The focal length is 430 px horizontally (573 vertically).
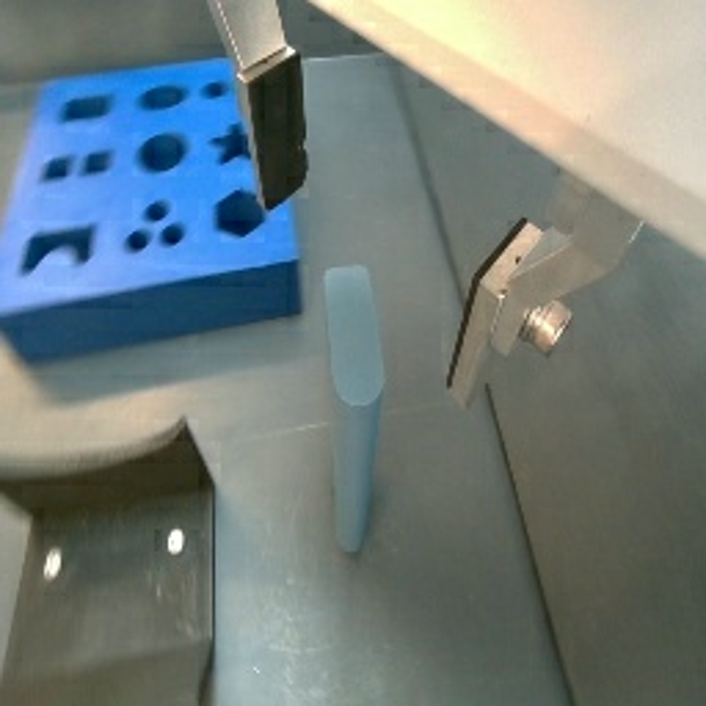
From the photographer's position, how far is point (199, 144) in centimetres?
38.5

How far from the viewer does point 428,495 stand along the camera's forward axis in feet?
0.98

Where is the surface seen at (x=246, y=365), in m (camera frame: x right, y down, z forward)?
(-0.078, 0.008, 0.344)

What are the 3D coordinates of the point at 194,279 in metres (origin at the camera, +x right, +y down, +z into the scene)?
(-0.111, -0.041, 0.319)

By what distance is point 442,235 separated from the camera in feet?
1.34

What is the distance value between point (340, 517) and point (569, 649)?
0.15 metres

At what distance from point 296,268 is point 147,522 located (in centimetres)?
17.0

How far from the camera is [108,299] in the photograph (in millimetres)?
313

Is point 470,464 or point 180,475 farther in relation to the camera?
point 470,464

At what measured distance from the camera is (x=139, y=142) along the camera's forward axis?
0.39m

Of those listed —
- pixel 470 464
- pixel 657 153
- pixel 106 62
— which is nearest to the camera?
pixel 657 153

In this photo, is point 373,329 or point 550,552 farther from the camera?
point 550,552

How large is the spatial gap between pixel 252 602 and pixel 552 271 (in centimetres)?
24.1

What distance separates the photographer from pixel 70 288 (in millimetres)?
311

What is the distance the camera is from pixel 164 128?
39.4cm

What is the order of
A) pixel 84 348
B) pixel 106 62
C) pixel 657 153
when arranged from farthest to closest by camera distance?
pixel 106 62, pixel 84 348, pixel 657 153

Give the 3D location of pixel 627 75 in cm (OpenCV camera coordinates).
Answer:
(4.2, -3.1, 6.4)

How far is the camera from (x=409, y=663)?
256 millimetres

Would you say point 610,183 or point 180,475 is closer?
point 610,183

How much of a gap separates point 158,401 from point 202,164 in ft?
0.52

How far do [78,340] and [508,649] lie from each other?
1.140 ft

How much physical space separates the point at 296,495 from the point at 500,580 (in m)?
0.14

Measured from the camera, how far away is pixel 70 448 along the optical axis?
1.024 ft
